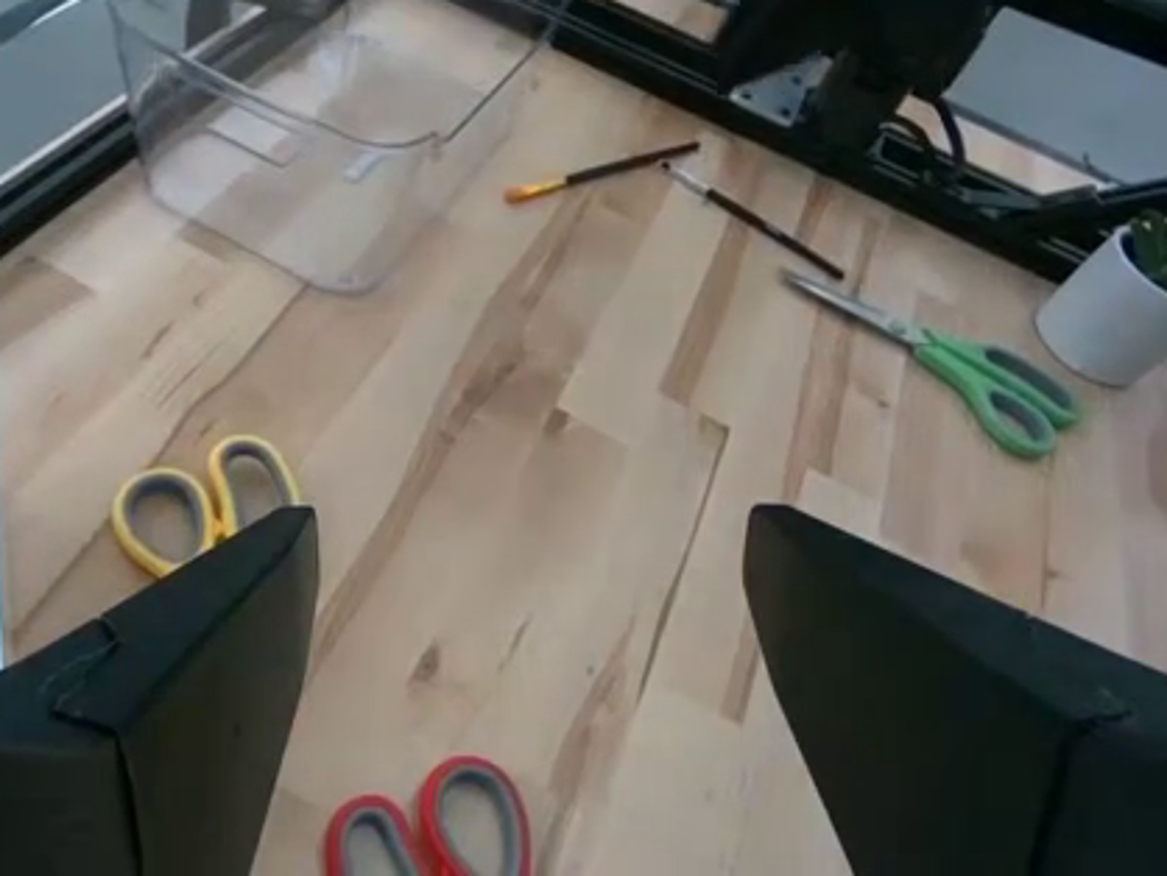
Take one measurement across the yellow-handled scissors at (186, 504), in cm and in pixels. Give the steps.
True size ≈ 7.3 cm
Endpoints: (118, 542), (277, 455)
Size in pixels = √((277 - 118)² + (542 - 455)²) = 181 px
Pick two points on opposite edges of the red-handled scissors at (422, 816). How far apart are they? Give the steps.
True size ≈ 7.0 cm
Endpoints: (333, 816), (526, 816)
Size in pixels = 526 - 333 = 193 px
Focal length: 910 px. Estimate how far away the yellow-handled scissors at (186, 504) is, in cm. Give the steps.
Depth = focal length · true size / size in pixels = 910 · 7.3 / 181 = 36.7 cm
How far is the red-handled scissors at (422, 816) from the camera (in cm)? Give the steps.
Depth = focal length · true size / size in pixels = 910 · 7.0 / 193 = 33.0 cm
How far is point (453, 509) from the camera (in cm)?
41.1
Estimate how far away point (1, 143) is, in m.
1.69
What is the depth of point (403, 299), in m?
0.49
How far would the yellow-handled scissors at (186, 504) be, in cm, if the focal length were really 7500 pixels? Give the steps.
Depth = focal length · true size / size in pixels = 7500 · 7.3 / 181 = 302.5 cm
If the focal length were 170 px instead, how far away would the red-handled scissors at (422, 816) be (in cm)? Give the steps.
Depth = focal length · true size / size in pixels = 170 · 7.0 / 193 = 6.2 cm
